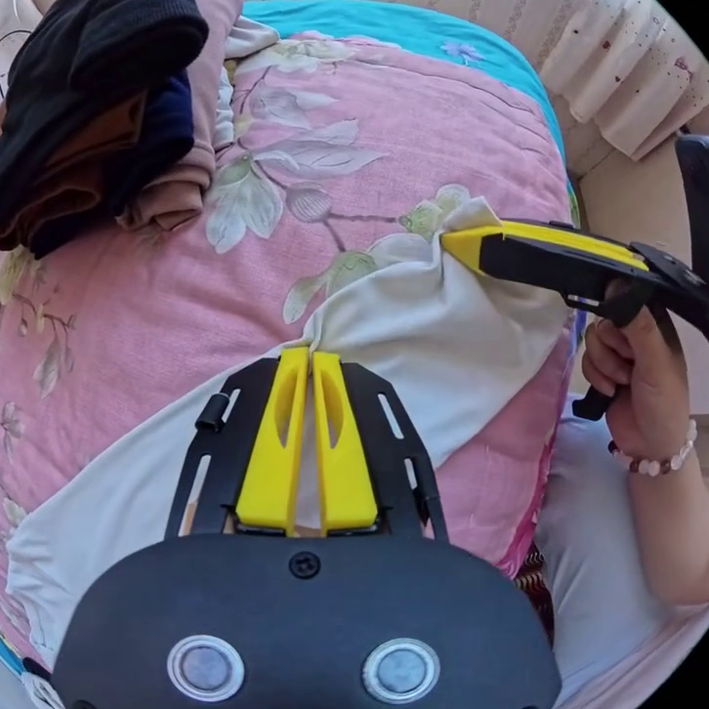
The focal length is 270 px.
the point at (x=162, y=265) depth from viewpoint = 17.9 cm
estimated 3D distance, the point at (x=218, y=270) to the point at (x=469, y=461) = 23.1 cm
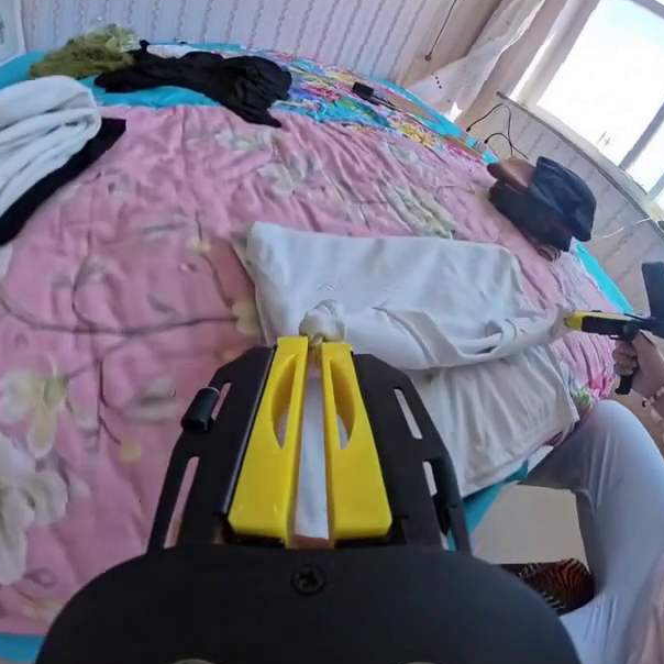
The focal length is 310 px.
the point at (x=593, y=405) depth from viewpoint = 57.4 cm
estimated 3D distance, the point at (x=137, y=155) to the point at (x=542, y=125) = 250.3 cm
